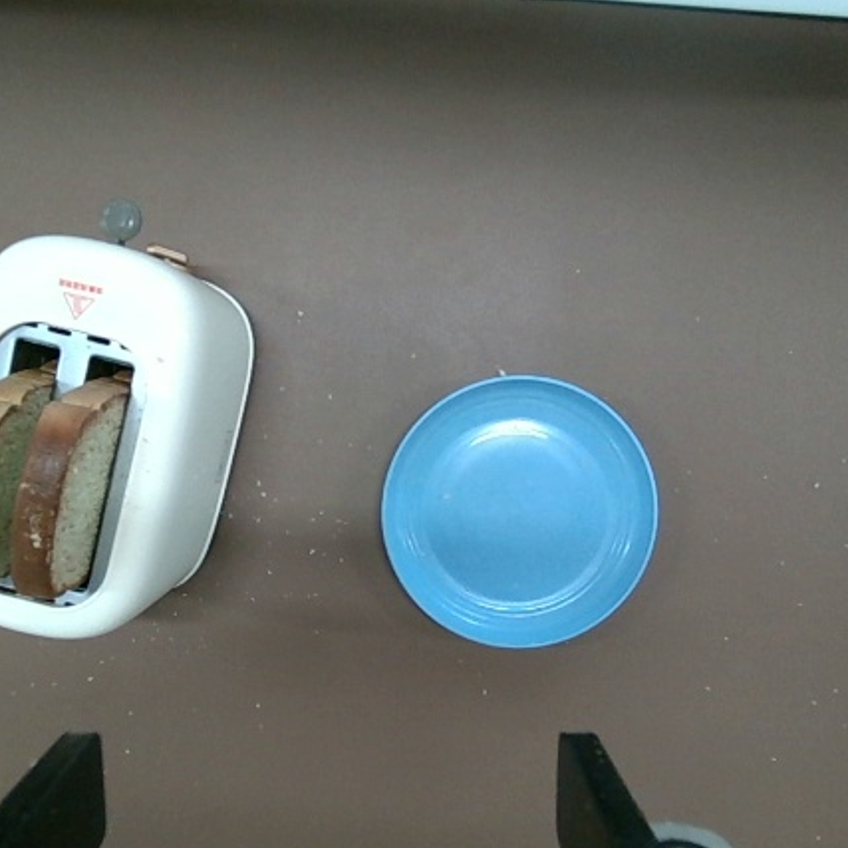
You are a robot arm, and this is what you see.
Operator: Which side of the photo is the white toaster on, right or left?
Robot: left
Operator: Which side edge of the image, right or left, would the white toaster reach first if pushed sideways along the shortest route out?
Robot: left
